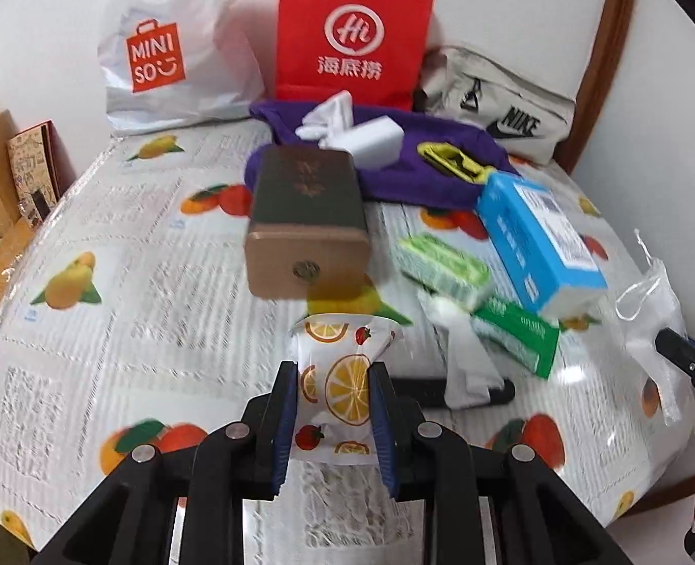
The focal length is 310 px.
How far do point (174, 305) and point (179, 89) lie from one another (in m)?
0.319

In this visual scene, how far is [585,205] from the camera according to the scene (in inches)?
18.53

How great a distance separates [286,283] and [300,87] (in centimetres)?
37.8

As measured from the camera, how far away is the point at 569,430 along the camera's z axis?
19.0 centimetres

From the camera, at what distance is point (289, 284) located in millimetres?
216

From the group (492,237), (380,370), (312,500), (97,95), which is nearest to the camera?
(380,370)

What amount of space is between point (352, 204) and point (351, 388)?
0.135m

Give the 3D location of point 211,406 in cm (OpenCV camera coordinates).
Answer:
(-8.2, 7.5, 16.6)

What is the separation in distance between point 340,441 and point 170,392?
0.402ft

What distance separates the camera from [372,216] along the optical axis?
1.007 ft

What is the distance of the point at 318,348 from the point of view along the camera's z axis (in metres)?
0.121

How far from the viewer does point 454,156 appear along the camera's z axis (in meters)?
0.395

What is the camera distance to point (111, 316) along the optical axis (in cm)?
18.8

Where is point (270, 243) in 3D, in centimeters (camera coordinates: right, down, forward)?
(-4.7, -2.4, 18.6)

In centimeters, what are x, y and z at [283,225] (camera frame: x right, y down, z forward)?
(-3.9, -3.5, 18.7)

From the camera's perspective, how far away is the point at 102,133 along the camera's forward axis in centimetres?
47.7

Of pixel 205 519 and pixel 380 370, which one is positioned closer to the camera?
pixel 205 519

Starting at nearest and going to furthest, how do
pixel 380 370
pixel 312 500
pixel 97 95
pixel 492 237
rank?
pixel 380 370
pixel 312 500
pixel 492 237
pixel 97 95

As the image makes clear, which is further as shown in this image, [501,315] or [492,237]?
[492,237]

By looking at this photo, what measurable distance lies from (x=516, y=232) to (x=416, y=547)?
0.898 ft

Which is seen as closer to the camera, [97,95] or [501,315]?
[501,315]

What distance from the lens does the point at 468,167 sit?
38.7 centimetres

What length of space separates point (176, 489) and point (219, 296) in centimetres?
17.6
